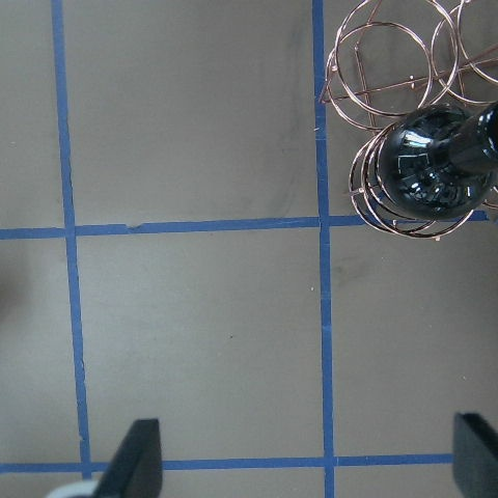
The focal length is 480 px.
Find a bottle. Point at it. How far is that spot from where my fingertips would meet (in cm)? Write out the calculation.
Where the fingertips would meet: pixel (304, 426), depth ≈ 16.0 cm
Bottle: pixel (442, 158), depth ≈ 26.3 cm
Forward = object depth - fingertip depth = 26.3 - 16.0 = 10.3 cm
Right of the fingertips ≈ 8.3 cm
Down from the fingertips ≈ -10.8 cm
Total distance = √(forward² + right² + down²) = √(10.3² + 8.3² + (-10.8)²) = 17.1 cm
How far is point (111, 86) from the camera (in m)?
0.448
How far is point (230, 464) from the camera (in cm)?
48.0
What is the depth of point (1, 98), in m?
0.451
